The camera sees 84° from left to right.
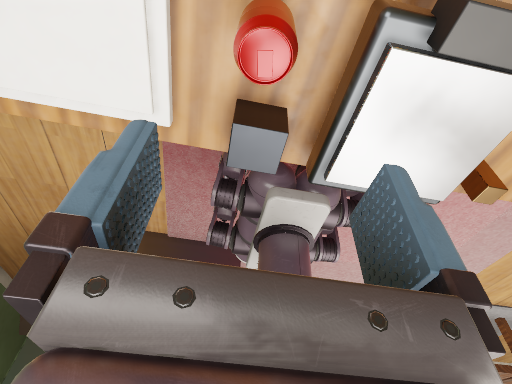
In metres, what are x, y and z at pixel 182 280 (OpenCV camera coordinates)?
(-0.016, 0.019, 0.063)

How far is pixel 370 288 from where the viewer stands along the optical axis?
0.229 feet

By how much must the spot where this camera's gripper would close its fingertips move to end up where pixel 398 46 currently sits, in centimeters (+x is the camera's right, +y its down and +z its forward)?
(12.4, -12.4, 12.7)

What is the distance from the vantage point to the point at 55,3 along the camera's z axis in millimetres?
291

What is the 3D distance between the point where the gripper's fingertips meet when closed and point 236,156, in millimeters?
249

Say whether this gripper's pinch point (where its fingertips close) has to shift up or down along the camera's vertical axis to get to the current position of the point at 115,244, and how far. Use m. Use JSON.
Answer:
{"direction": "down", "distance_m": 0.023}

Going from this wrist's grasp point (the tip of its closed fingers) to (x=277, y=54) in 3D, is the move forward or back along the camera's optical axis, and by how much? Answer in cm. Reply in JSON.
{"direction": "forward", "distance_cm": 12.2}

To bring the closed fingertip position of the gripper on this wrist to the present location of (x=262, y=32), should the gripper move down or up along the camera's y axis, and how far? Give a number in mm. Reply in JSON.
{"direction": "up", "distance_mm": 127}

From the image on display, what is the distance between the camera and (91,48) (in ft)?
1.052

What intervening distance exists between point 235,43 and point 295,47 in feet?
0.176

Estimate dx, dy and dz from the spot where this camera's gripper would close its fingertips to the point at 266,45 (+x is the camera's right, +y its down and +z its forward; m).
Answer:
(0.005, -0.120, 0.117)

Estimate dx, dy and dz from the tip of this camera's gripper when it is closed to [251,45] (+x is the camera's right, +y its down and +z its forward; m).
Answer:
(-0.008, -0.120, 0.118)

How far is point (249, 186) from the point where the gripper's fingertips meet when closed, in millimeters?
737

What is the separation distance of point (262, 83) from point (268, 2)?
77mm

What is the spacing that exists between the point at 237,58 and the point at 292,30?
0.053 meters

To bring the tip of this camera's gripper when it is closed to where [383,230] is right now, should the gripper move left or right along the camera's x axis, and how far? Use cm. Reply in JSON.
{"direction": "right", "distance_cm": 4.7}

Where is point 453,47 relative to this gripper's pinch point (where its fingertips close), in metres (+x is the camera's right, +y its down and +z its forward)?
(0.162, -0.115, 0.111)

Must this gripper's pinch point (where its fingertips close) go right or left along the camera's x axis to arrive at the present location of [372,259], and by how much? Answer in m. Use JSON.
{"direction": "right", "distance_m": 0.043}

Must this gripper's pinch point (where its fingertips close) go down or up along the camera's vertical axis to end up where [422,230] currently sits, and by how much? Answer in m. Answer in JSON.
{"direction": "down", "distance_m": 0.020}

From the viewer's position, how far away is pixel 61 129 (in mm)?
1377
